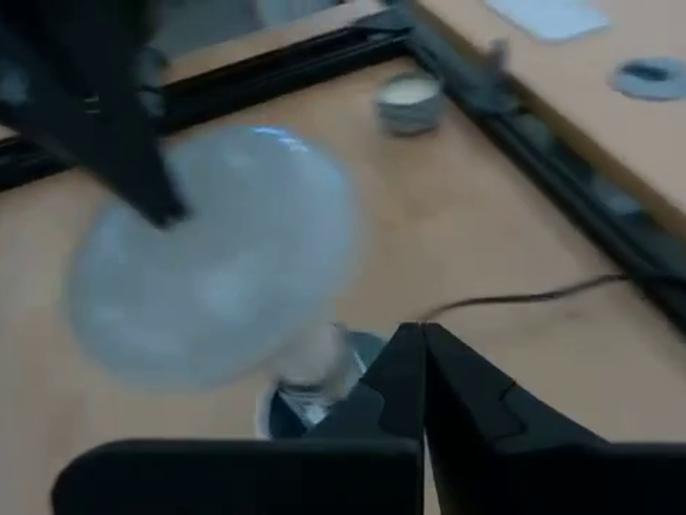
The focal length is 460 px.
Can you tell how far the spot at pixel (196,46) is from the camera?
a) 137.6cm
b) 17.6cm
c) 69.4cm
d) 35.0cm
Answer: c
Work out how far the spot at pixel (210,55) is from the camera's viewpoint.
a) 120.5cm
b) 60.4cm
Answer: b
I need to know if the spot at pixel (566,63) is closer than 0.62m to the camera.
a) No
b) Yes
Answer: b
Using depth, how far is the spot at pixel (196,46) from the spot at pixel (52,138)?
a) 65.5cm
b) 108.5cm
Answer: a
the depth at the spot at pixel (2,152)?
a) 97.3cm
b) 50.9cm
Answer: b
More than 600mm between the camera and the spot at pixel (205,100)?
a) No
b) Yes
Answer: a
